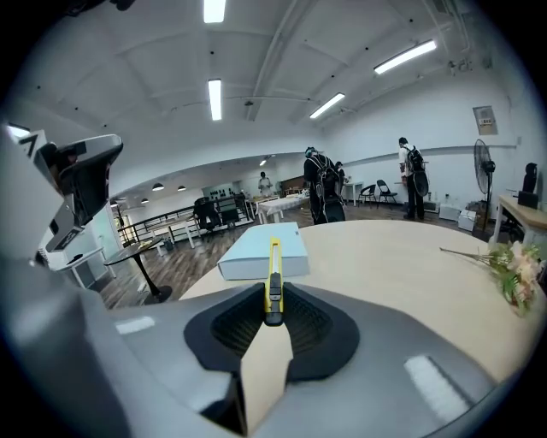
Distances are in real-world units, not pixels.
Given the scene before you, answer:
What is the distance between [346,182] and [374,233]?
199.20 inches

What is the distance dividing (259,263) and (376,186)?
478.4 centimetres

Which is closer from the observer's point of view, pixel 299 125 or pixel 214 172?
pixel 299 125

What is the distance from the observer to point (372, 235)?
425 mm

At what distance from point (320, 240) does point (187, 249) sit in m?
3.275

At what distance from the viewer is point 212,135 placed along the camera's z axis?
3.385 m

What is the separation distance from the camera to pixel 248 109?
10.335 feet

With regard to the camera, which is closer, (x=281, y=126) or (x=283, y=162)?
(x=281, y=126)

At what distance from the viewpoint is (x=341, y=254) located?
0.365m

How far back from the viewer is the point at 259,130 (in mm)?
3881

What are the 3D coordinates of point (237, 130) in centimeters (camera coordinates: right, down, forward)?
(-116.1, -284.5, 362.6)

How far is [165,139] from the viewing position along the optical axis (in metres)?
2.850

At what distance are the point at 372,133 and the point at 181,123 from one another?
582.0 cm

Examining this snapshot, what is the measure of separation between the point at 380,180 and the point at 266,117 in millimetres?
4153

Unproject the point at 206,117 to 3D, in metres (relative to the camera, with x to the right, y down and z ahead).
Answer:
(-1.998, -3.020, 3.029)

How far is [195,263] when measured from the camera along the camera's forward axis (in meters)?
2.016

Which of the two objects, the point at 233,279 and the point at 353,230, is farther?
the point at 353,230

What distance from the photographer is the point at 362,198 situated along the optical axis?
13.536 feet

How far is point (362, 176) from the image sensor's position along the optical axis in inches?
154.80

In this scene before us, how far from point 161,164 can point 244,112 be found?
297.7 centimetres

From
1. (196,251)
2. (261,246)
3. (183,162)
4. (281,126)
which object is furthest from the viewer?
(281,126)

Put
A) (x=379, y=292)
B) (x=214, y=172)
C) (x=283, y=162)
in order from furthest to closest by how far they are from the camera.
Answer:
(x=283, y=162) → (x=214, y=172) → (x=379, y=292)

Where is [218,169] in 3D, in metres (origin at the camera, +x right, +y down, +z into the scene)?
(-2.518, -2.233, 5.474)
